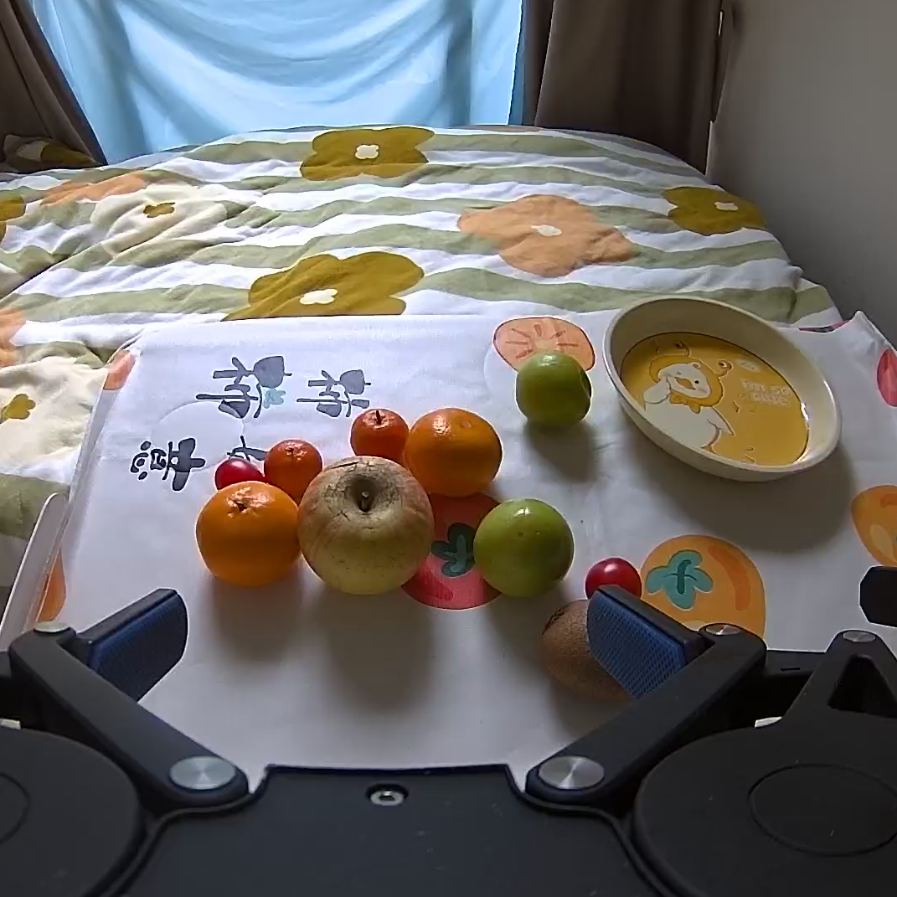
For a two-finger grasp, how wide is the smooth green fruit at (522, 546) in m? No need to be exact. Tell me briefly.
0.05 m, roughly.
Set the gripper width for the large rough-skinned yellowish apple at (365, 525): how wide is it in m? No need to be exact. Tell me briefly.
I'd put it at 0.07 m.
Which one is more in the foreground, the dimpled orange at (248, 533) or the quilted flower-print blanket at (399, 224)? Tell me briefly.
The dimpled orange is closest.
